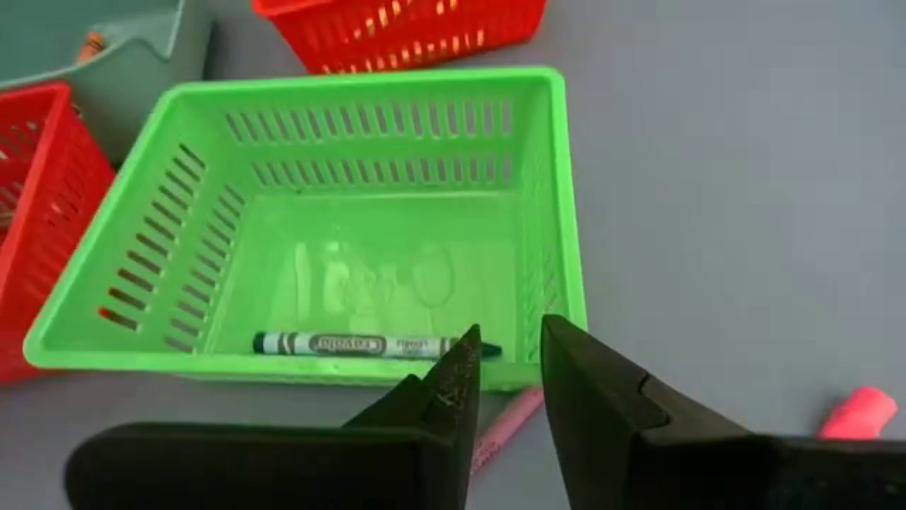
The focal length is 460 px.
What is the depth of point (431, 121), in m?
0.19
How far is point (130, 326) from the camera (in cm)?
15.3
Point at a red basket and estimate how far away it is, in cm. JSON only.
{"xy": [350, 36], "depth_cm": 21.9}
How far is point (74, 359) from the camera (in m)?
0.12
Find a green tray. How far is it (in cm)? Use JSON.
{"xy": [337, 204], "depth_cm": 20.9}
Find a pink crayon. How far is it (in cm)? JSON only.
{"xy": [527, 403], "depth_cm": 15.3}
